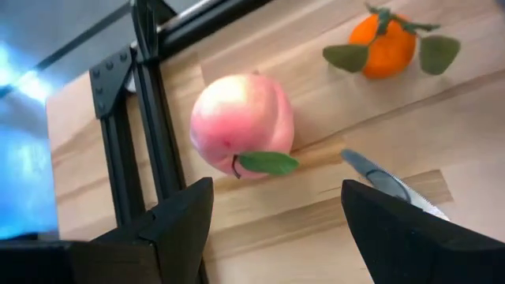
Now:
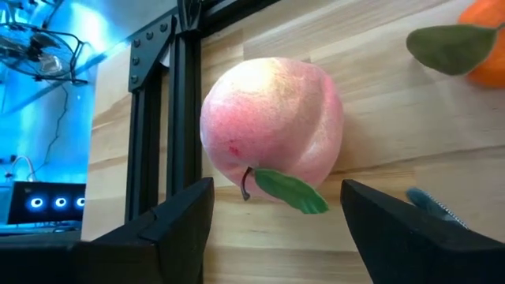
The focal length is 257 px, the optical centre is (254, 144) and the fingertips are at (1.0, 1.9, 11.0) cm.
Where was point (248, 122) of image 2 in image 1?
[233, 123]
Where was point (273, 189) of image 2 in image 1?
[256, 166]
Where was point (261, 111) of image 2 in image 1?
[241, 114]
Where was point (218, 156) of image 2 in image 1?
[213, 152]
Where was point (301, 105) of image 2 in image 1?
[265, 106]
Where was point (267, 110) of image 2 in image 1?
[245, 112]
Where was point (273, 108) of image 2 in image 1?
[249, 110]
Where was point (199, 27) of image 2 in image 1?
[159, 54]
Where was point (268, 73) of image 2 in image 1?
[240, 87]
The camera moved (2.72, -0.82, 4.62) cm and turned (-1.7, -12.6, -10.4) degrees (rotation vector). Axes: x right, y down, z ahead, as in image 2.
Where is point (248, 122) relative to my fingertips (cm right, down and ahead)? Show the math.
Same point in image 1: (233, 123)
Lens distortion: small
With the camera's turn undone = (233, 123) rotated by (1.7, 12.6, 10.4) degrees = (294, 117)
Shift in x = 294 − 248 = 46 px
Pixels from centre = 294 − 254 = 40 px
Depth = (focal length × move right − pixels from centre × move ahead) / shift = (257 × 2.72 − 40 × 4.62) / 46 = (699.04 − 184.8) / 46 = 514.24 / 46 = 11.2 cm
Right of the camera = (x − centre x) × depth / focal length = (248 − 254) × 11.2 / 257 = -0.3 cm
Down from the camera = (y − centre y) × depth / focal length = (122 − 144) × 11.2 / 257 = -1.0 cm
From the fingertips = (right, down, depth) − fingertips = (-0.3, -1.0, 11.2) − (1.0, 1.9, 11.0) = (-1.3, -2.9, 0.2) cm
Between the fingers? no
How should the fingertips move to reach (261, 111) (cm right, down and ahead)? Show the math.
Same point in image 1: (241, 114)
Lens distortion: small
With the camera's turn undone = (241, 114) rotated by (1.7, 12.6, 10.4) degrees = (304, 109)
Shift in x = 304 − 261 = 43 px
Pixels from centre = 304 − 254 = 50 px
Depth = (focal length × move right − pixels from centre × move ahead) / shift = (257 × 2.72 − 50 × 4.62) / 43 = (699.04 − 231) / 43 = 468.04 / 43 = 10.9 cm
Right of the camera = (x − centre x) × depth / focal length = (261 − 254) × 10.9 / 257 = 0.3 cm
Down from the camera = (y − centre y) × depth / focal length = (111 − 144) × 10.9 / 257 = -1.4 cm
From the fingertips = (right, down, depth) − fingertips = (0.3, -1.4, 10.9) − (1.0, 1.9, 11.0) = (-0.7, -3.3, -0.1) cm
Between the fingers? no
